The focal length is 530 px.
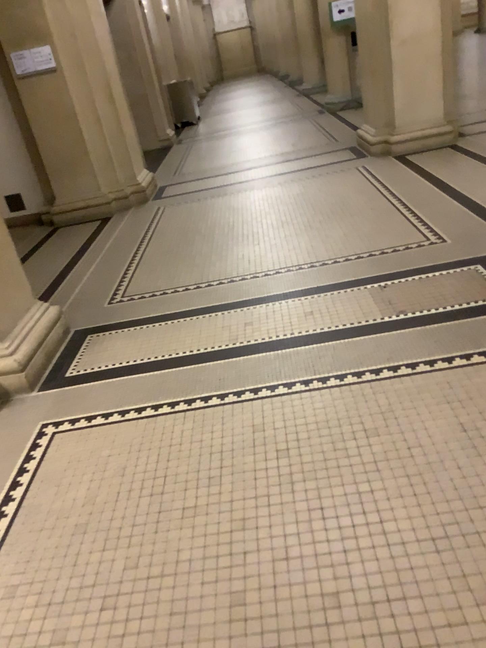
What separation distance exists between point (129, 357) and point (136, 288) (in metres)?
1.02

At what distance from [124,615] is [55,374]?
1.66m

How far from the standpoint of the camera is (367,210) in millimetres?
4500

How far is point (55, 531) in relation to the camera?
1.90 metres

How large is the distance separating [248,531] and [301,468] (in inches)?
12.8

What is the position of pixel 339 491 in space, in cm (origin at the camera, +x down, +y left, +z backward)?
(60, -33, -182)

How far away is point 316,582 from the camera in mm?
1537

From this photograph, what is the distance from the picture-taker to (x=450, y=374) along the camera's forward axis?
2.27 metres

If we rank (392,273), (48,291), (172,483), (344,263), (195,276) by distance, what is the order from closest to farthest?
1. (172,483)
2. (392,273)
3. (344,263)
4. (195,276)
5. (48,291)

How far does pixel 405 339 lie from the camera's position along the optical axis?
8.53 ft

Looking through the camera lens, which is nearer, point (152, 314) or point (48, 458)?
point (48, 458)

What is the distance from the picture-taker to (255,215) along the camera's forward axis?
16.3 feet

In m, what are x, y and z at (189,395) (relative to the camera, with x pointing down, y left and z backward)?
(0.37, 0.25, -2.53)

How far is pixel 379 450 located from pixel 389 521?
1.06ft

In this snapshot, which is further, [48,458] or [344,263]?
[344,263]

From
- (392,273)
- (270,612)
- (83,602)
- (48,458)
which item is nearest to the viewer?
(270,612)

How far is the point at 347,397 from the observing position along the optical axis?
229cm

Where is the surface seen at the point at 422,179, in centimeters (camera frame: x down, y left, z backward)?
(-128, -169, -497)

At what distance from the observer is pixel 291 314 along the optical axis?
3107 millimetres

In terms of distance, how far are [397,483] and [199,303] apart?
77.2 inches

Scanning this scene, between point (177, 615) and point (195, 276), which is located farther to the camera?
point (195, 276)

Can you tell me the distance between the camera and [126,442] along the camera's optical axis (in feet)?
7.52

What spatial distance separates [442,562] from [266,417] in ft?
3.03
